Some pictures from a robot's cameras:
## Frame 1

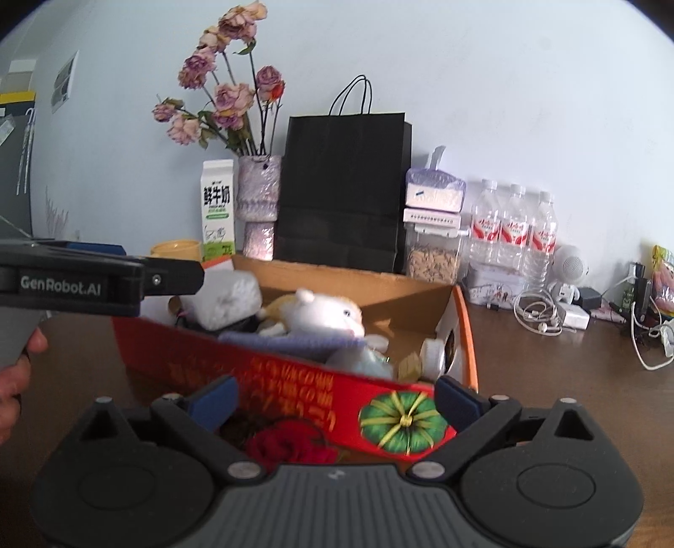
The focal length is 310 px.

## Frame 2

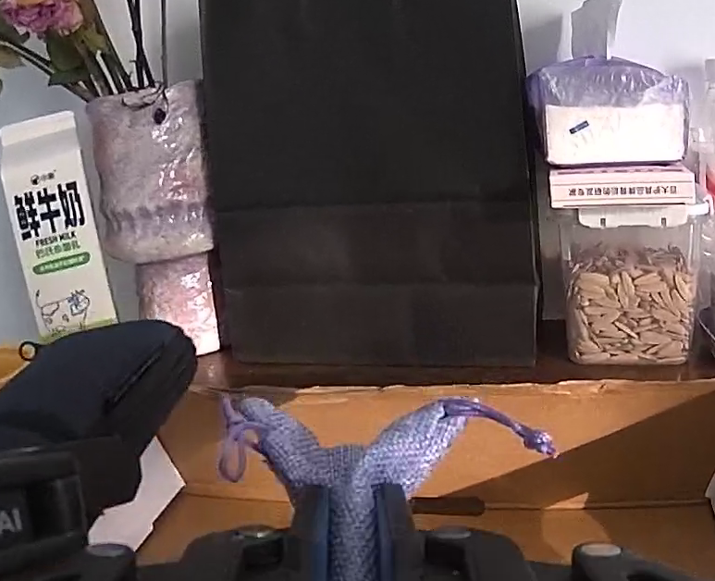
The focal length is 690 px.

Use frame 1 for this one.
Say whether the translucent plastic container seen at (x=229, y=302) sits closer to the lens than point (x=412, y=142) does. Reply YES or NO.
YES
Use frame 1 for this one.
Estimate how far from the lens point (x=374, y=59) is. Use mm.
roughly 540 mm
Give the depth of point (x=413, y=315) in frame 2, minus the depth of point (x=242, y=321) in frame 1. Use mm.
239 mm
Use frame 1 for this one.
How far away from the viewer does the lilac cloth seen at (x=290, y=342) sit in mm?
roughly 204 mm
